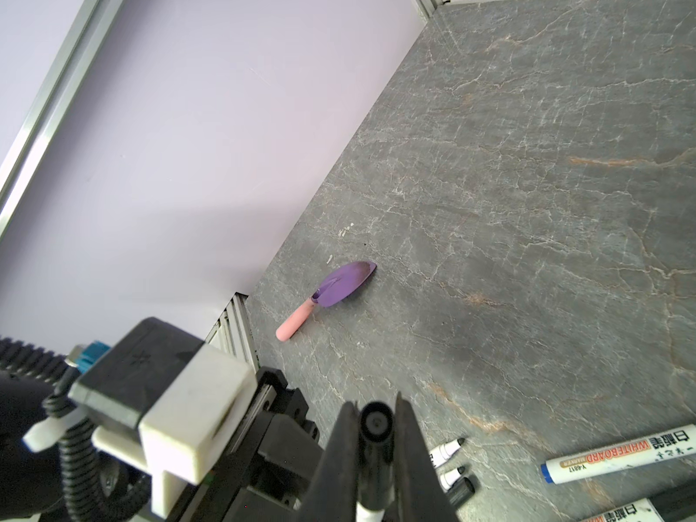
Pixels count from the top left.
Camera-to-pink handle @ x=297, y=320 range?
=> 48.9 centimeters.
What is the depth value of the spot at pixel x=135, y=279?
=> 60.4 centimeters.
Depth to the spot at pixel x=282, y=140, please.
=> 57.6 centimeters.
